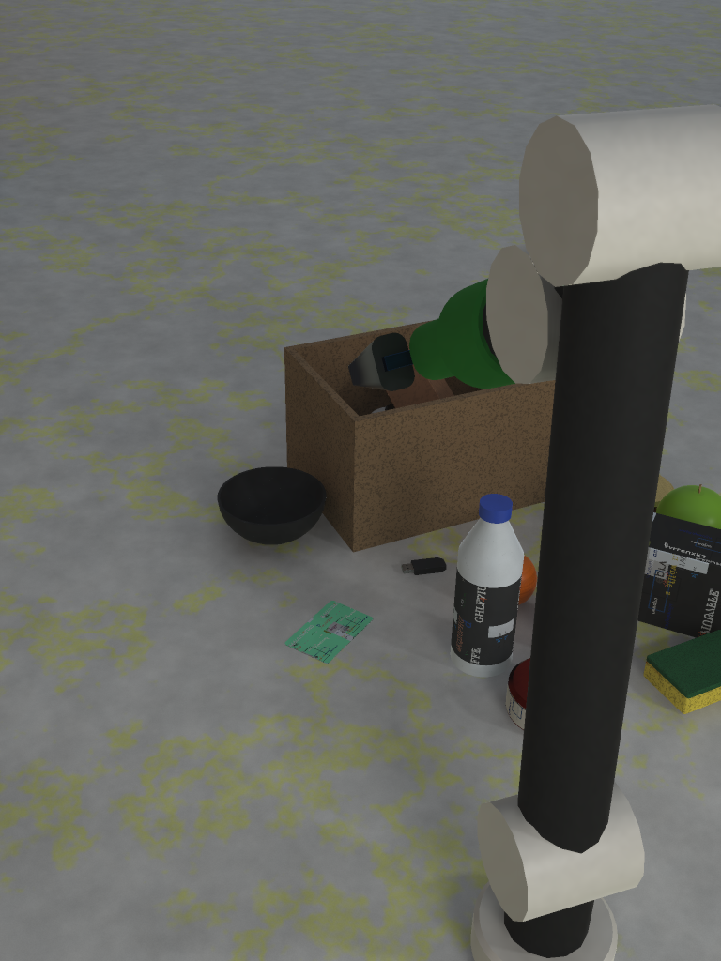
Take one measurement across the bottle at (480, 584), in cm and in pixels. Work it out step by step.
Real size ≈ 6.0 cm
Opposite edges: (455, 582), (519, 588)
Apparent size = sqrt((519 - 455)^2 + (588 - 582)^2) = 64 px
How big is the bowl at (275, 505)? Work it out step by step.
Real size ≈ 12.2 cm
Opposite edges: (219, 505), (324, 505)
Apparent size = 324 - 219 = 105 px
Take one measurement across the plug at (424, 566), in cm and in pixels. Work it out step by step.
Real size ≈ 4.8 cm
Opposite edges: (402, 569), (445, 564)
Apparent size = sqrt((445 - 402)^2 + (569 - 564)^2) = 43 px
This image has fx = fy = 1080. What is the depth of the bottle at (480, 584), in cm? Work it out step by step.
Distance from the camera = focal length * real size / apparent size = 1080 * 6.0 / 64 = 101.2 cm
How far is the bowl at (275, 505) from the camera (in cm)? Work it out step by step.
Distance from the camera = focal length * real size / apparent size = 1080 * 12.2 / 105 = 125.5 cm
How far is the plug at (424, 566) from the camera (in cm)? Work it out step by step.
Distance from the camera = focal length * real size / apparent size = 1080 * 4.8 / 43 = 120.6 cm
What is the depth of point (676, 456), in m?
1.43
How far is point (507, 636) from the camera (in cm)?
104.3
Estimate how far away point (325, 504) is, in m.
1.28
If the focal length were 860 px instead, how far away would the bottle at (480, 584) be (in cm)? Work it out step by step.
Distance from the camera = focal length * real size / apparent size = 860 * 6.0 / 64 = 80.6 cm
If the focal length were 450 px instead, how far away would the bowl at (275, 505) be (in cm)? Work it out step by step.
Distance from the camera = focal length * real size / apparent size = 450 * 12.2 / 105 = 52.3 cm
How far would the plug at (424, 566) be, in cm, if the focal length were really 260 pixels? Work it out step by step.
Distance from the camera = focal length * real size / apparent size = 260 * 4.8 / 43 = 29.0 cm
